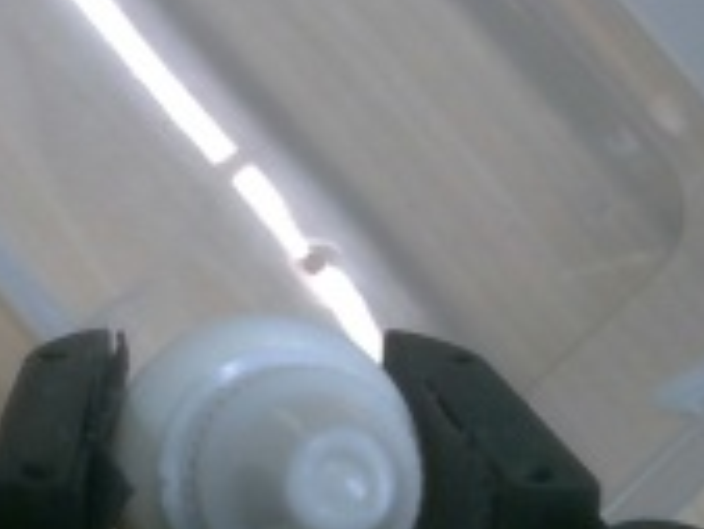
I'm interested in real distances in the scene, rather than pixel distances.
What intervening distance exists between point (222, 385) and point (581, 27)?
0.257 m

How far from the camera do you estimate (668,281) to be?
30.6 centimetres

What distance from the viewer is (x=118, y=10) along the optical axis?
0.275 meters

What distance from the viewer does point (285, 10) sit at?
0.288m

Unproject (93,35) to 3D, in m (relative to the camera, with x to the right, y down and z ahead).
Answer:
(-0.079, -0.070, 0.272)

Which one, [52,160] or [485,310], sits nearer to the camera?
[52,160]

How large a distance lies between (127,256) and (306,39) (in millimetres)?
87

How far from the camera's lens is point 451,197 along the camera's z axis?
293 mm

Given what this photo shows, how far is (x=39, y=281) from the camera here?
0.840ft

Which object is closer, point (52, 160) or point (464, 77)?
point (52, 160)

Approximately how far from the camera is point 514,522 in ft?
0.254

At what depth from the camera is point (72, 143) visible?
0.265 meters

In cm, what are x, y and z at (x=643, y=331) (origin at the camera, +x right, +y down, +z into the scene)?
(8.7, 2.1, 30.2)

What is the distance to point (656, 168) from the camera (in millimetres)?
311

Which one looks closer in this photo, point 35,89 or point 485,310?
point 35,89

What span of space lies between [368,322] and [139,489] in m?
0.199

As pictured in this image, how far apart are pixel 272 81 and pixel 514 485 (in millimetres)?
223

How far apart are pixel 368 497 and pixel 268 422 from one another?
0.011 metres

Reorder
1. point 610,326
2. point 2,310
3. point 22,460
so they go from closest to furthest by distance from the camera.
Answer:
1. point 22,460
2. point 2,310
3. point 610,326

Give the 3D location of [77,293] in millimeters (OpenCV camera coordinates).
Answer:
(-81, 8, 258)

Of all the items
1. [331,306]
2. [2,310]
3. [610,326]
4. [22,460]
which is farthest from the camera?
[610,326]

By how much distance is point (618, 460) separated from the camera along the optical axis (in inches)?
11.54
